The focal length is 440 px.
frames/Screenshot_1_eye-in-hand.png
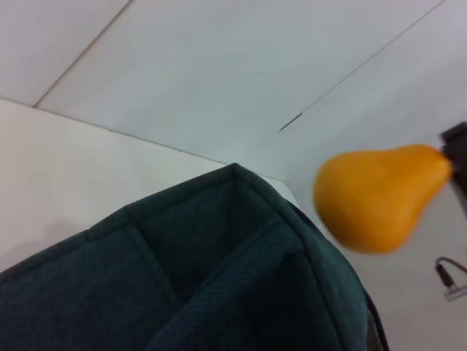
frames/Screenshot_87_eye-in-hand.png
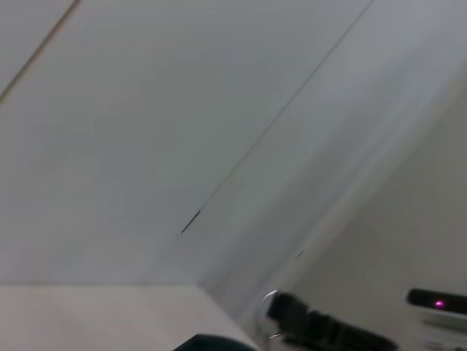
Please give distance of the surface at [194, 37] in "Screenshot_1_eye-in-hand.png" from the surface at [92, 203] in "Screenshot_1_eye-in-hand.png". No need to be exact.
approximately 0.19 m
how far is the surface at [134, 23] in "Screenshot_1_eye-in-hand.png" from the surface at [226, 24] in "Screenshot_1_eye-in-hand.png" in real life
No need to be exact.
approximately 0.10 m
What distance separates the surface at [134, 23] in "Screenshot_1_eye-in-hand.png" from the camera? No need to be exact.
approximately 0.40 m
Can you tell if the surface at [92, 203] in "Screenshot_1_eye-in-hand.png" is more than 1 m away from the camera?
no
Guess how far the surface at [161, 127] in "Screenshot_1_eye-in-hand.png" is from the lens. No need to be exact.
approximately 0.56 m
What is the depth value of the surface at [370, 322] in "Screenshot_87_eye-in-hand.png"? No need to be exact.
approximately 1.65 m
